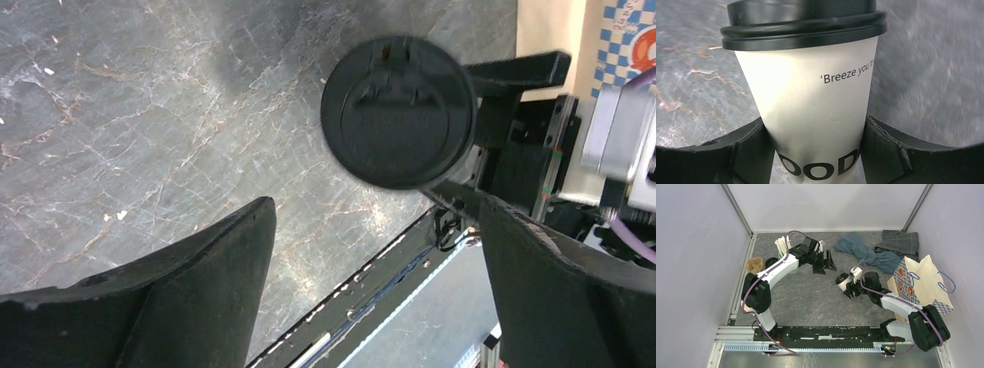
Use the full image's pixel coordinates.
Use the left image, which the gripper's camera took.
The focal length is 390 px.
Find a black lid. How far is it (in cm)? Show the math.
Pixel: (397, 112)
Opposite edges: (340, 60), (455, 163)
Size in pixels = sqrt((455 - 340)**2 + (163 - 60)**2) = 154 px
Actual size ~ 8.4 cm
Distance = focal length * actual size / size in pixels = 390 * 8.4 / 154 = 21.3 cm
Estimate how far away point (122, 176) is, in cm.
22.9
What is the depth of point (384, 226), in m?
0.431
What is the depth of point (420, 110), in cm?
20.7
